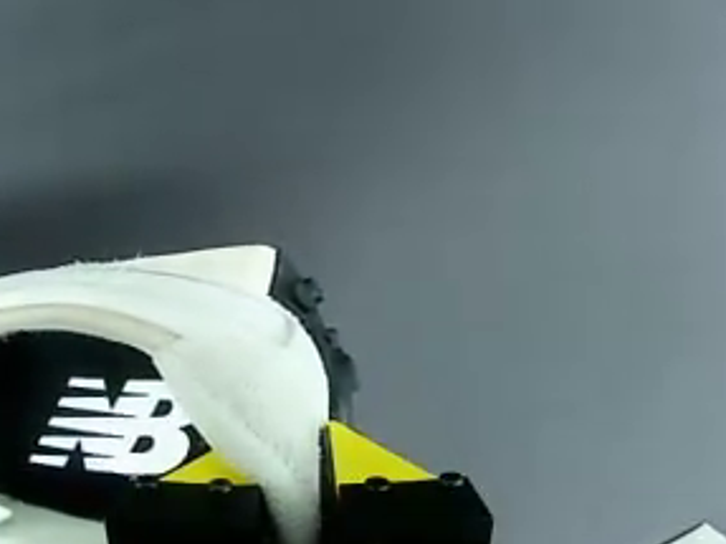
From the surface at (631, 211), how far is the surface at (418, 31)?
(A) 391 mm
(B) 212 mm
(B) 212 mm
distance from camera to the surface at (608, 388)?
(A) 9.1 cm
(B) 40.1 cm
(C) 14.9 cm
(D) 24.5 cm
(B) 40.1 cm
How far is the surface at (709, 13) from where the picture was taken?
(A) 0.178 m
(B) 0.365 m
(B) 0.365 m
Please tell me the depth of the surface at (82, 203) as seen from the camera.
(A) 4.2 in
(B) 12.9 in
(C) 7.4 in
(B) 12.9 in
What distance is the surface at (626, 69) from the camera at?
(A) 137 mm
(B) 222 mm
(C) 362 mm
(C) 362 mm
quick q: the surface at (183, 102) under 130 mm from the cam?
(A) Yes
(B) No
(B) No
